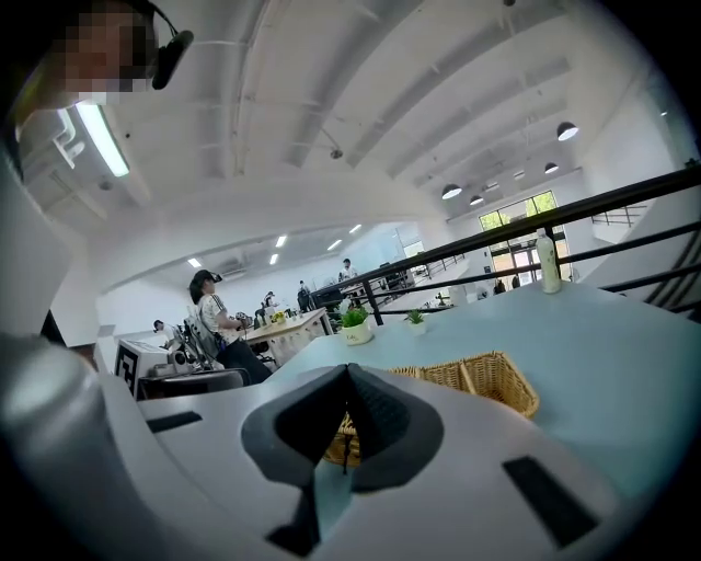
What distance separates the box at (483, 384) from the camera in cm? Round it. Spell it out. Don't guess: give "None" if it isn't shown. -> Twenty centimetres.
